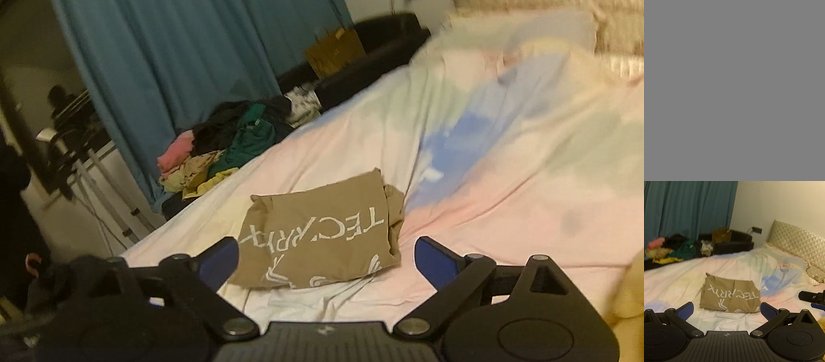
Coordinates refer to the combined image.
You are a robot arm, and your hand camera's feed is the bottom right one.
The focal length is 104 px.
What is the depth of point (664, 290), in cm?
43.7
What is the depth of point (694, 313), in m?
0.39
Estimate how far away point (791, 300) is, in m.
0.51
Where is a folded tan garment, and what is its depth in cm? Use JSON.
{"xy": [729, 295], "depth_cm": 47.2}
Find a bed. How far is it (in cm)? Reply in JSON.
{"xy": [656, 286], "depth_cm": 44.4}
